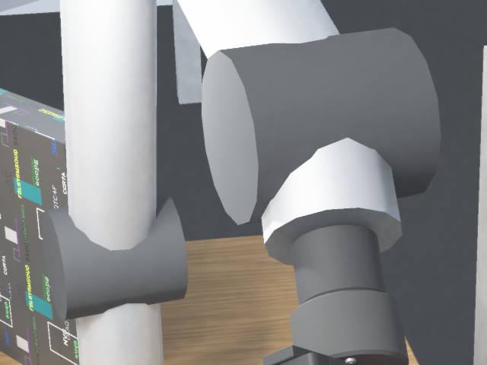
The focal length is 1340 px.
**Which is closer to the camera if you compare point x=4, y=344 and point x=97, y=228?**
Point x=97, y=228

**How far is point x=103, y=357 from where the picture was taken?**
115 centimeters

**Out of point x=345, y=128 and point x=35, y=268, which is closer in?**
Point x=345, y=128

**depth from camera for point x=112, y=171**
106 centimeters

**camera to point x=393, y=65 distance pls**
71 centimeters

**how far is point x=35, y=268 from point x=97, y=228 in real life**
22 centimeters

